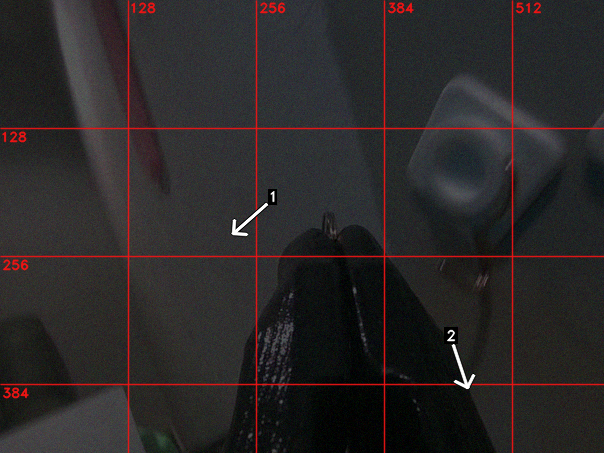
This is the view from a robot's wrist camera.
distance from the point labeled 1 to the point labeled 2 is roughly 29.5 centimetres
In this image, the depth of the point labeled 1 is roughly 34.2 centimetres.
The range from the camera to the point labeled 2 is 6.0 centimetres.
